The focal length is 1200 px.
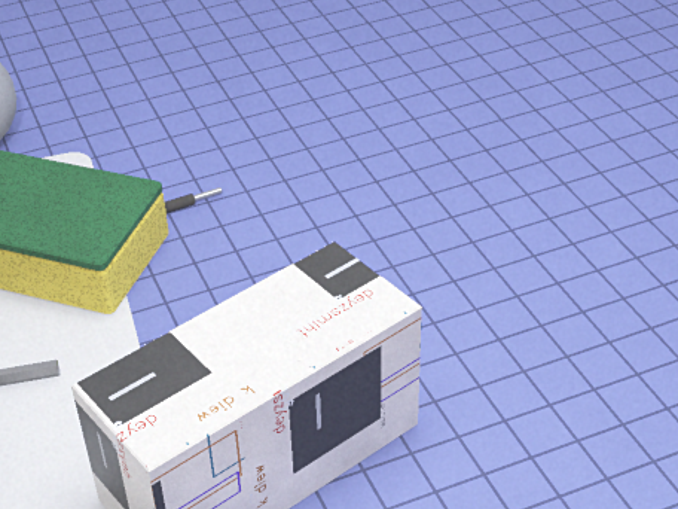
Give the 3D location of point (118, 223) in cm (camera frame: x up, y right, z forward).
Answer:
(1.6, -11.7, 63.0)

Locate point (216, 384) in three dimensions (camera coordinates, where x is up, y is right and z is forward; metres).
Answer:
(-0.053, -0.050, 0.486)

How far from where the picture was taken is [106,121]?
0.77 meters

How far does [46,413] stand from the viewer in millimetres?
579

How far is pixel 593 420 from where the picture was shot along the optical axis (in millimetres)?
572

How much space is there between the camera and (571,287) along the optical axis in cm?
64.3

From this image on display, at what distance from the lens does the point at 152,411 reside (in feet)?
1.56

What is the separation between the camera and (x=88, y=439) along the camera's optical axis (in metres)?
0.50

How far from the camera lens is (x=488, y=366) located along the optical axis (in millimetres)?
599

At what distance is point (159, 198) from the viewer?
65.8 centimetres

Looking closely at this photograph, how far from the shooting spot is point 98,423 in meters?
0.48
